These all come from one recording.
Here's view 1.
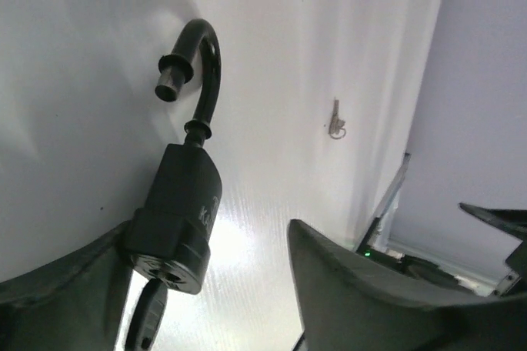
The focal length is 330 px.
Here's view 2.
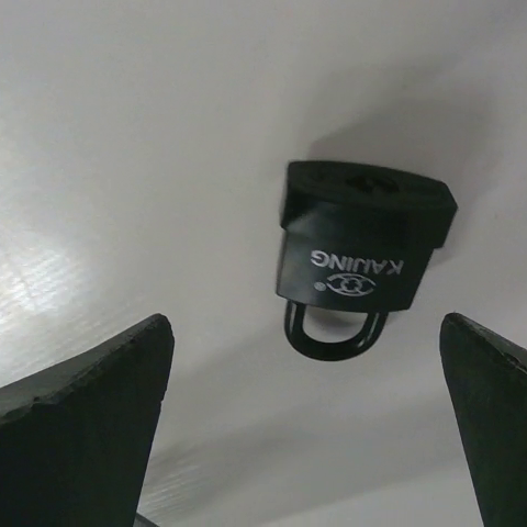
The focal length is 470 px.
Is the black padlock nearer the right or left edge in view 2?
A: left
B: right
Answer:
B
